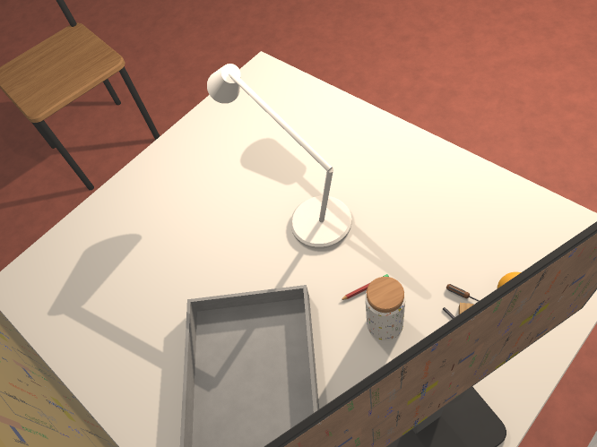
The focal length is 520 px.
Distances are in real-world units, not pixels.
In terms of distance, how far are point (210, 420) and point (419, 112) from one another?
176.3cm

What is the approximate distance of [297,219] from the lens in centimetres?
119.7

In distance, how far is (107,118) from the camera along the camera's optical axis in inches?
102.60

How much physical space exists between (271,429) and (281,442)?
538 millimetres

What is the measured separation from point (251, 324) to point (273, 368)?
0.353 feet

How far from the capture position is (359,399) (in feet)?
1.616

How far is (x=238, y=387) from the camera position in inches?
39.91

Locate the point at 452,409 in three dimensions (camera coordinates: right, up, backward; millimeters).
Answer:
(275, -334, -933)

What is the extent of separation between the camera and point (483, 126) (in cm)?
225.3

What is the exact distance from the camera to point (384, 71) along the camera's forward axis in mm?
2524

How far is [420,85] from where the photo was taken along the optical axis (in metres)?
2.438

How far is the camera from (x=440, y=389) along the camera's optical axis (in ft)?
2.237

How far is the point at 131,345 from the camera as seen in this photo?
3.600 feet

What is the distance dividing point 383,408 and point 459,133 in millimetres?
1872

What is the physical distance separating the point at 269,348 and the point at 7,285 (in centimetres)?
66.2

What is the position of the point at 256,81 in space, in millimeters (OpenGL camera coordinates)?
(-119, 403, -1499)

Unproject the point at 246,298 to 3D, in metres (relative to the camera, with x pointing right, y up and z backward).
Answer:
(-0.109, -0.157, -1.083)
